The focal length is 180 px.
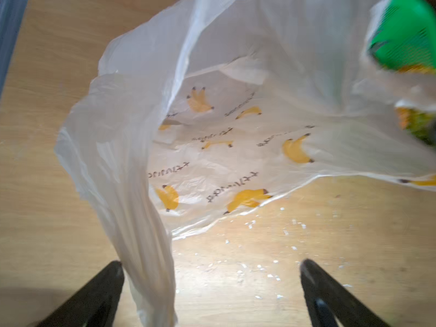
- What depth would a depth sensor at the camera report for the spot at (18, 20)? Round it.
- 13 inches
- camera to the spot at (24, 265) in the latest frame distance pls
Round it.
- 12 inches
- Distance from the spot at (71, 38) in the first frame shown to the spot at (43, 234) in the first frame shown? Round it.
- 14 inches
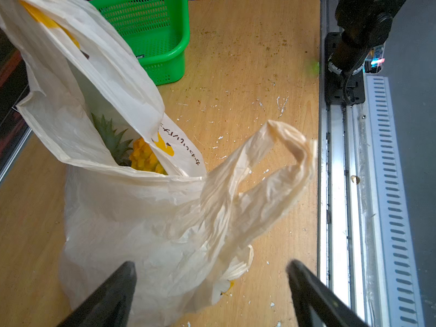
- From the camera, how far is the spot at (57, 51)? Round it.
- 5 inches
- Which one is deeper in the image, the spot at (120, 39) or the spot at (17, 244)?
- the spot at (17, 244)
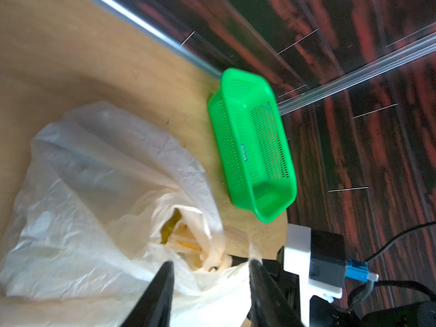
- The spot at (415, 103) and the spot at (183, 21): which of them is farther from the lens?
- the spot at (415, 103)
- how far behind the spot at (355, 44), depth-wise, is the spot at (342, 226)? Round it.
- 4 inches
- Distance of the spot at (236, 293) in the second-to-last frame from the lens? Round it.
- 12 inches
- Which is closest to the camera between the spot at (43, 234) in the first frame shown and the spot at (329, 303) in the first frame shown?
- the spot at (329, 303) in the first frame shown
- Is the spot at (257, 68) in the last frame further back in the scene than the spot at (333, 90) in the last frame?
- nope
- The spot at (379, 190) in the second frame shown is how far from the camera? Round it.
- 13 inches
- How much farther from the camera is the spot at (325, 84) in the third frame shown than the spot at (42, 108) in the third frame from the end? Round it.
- 15 inches
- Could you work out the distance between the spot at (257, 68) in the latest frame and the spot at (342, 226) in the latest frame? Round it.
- 22 inches
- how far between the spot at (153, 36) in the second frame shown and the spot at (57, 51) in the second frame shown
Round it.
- 20 inches
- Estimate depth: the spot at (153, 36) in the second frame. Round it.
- 22 inches
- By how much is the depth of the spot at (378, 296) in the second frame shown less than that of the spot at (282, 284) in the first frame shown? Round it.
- 4 inches
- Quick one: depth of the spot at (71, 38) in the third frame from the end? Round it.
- 14 inches
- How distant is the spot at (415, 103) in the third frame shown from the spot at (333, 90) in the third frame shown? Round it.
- 9 inches
